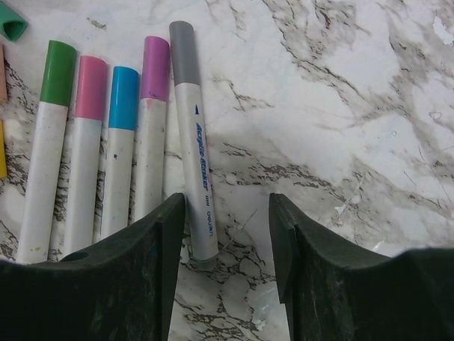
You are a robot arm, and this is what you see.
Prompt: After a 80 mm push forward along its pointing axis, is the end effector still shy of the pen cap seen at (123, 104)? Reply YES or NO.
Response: NO.

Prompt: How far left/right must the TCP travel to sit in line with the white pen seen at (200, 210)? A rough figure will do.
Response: Left by 14 mm.

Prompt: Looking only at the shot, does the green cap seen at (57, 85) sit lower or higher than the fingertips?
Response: Higher.

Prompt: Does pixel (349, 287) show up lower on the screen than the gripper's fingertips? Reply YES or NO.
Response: YES.

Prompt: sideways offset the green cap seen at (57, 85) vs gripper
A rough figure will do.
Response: Left by 82 mm.

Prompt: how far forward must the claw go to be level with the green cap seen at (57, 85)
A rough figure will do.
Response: 39 mm.

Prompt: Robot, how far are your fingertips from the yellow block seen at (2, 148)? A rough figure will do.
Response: 118 mm.

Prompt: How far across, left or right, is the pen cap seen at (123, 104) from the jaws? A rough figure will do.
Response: Left by 49 mm.

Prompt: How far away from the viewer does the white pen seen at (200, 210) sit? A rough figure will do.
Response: 147 mm.

